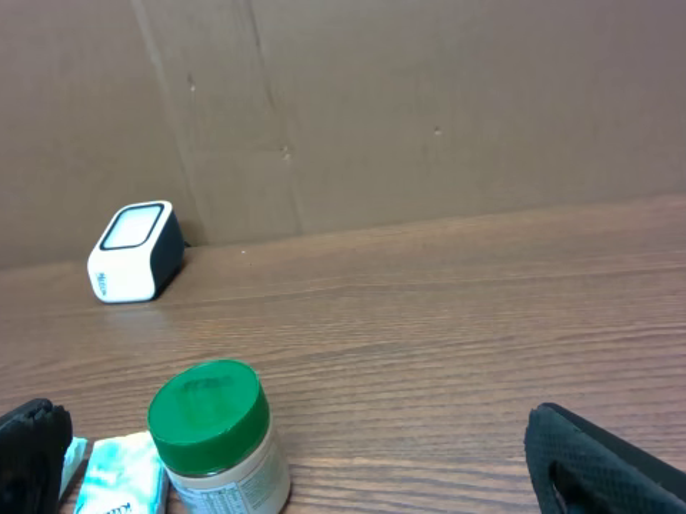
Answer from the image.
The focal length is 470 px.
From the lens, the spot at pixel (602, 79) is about 52.3 cm away.
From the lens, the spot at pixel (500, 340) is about 39.0 cm away.
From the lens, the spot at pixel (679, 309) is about 39.1 cm away.
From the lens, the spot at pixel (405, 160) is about 59.4 cm away.
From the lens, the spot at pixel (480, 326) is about 40.9 cm away.
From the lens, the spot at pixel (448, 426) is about 32.0 cm away.
